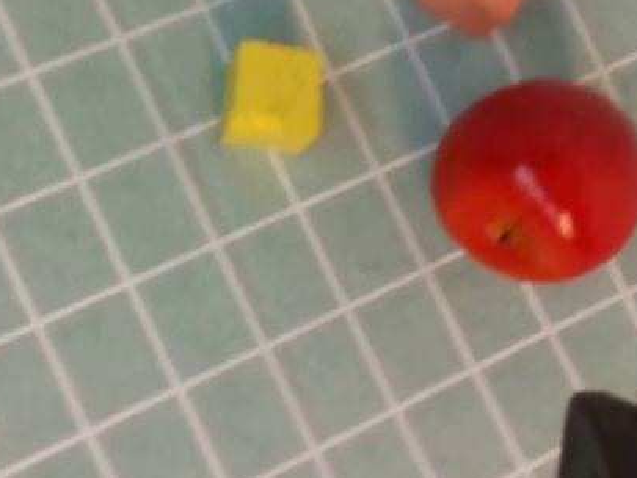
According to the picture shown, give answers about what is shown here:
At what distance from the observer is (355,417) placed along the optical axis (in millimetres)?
405

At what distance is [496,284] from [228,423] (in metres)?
0.132

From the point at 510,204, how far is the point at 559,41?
11.0cm

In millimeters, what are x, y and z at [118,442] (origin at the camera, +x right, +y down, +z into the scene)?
(-80, 82, 379)

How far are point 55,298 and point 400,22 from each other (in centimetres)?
19.1

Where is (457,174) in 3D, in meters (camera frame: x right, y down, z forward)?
(0.054, -0.025, 0.377)

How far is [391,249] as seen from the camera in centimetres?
41.2

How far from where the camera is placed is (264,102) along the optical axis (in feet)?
1.199

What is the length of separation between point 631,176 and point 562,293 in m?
0.077

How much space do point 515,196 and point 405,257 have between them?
6.5 centimetres

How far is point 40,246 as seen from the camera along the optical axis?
37.5 cm

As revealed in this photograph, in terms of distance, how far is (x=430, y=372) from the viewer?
416 millimetres

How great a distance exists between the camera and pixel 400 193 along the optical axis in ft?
1.361

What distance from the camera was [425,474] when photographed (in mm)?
413

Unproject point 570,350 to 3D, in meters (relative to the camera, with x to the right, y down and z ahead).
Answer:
(0.110, 0.049, 0.433)

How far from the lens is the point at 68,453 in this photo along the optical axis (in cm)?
37.4

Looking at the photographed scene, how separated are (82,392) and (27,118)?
11.3cm

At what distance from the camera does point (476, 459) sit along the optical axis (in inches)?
16.49
